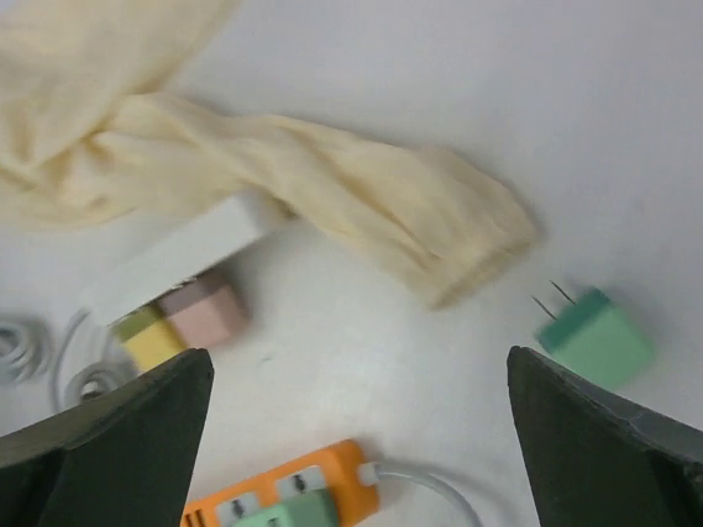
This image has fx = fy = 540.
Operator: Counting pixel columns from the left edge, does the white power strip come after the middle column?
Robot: No.
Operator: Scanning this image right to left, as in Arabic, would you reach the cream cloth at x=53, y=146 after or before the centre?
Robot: After.
